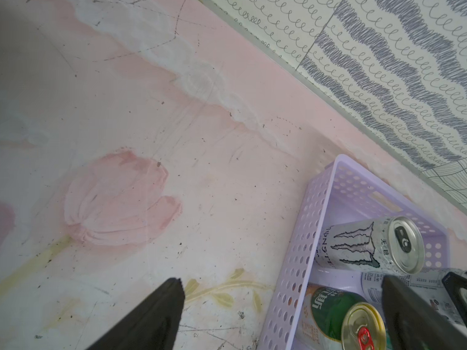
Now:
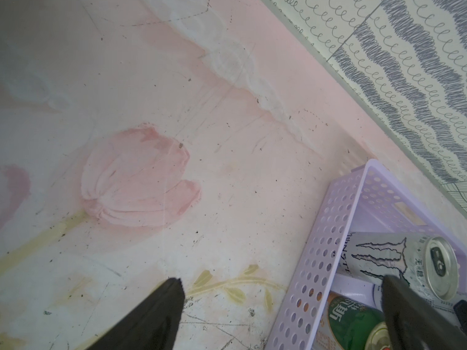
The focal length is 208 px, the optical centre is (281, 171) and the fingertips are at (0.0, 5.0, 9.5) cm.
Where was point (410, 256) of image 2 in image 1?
[377, 238]
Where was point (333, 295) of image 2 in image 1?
[316, 286]
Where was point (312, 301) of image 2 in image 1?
[294, 294]
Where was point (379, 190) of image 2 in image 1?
[353, 182]
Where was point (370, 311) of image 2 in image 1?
[348, 295]
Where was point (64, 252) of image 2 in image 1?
[51, 277]
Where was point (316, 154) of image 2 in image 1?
[292, 156]
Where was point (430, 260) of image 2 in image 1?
[395, 239]
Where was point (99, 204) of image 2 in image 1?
[83, 228]
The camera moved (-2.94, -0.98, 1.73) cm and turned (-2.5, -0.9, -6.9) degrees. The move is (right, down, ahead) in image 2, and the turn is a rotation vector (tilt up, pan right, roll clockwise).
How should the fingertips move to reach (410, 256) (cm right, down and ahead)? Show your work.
In image 1: (377, 238)
Lens distortion: small
Without the rotation = (377, 238) rotated by (2.5, 0.9, 6.9) degrees = (371, 240)
Parallax in x = 371 - 410 = -39 px
Pixels from centre = 371 - 281 = 90 px
Depth = (focal length × move right - pixels from centre × move ahead) / parallax = (208 × (-2.94) - 90 × 1.73) / (-39) = (-611.52 - 155.7) / (-39) = -767.22 / (-39) = 19.7 cm
Right of the camera ≈ 12.3 cm
Down from the camera ≈ 7.6 cm
From the fingertips = (right, down, depth) - fingertips = (12.3, 7.6, 19.7) - (0.0, 5.0, 9.5) = (12.3, 2.6, 10.2) cm
Would the fingertips close on that exact spot? no
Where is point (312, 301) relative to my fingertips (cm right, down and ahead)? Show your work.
In image 1: (294, 294)
Lens distortion: small
Without the rotation = (294, 294) rotated by (2.5, 0.9, 6.9) degrees = (283, 283)
Parallax in x = 283 - 312 = -29 px
Pixels from centre = 283 - 281 = 2 px
Depth = (focal length × move right - pixels from centre × move ahead) / parallax = (208 × (-2.94) - 2 × 1.73) / (-29) = (-611.52 - 3.46) / (-29) = -614.98 / (-29) = 21.2 cm
Right of the camera ≈ 3.1 cm
Down from the camera ≈ 12.4 cm
From the fingertips = (right, down, depth) - fingertips = (3.1, 12.4, 21.2) - (0.0, 5.0, 9.5) = (3.1, 7.4, 11.7) cm
Would the fingertips close on that exact spot? no
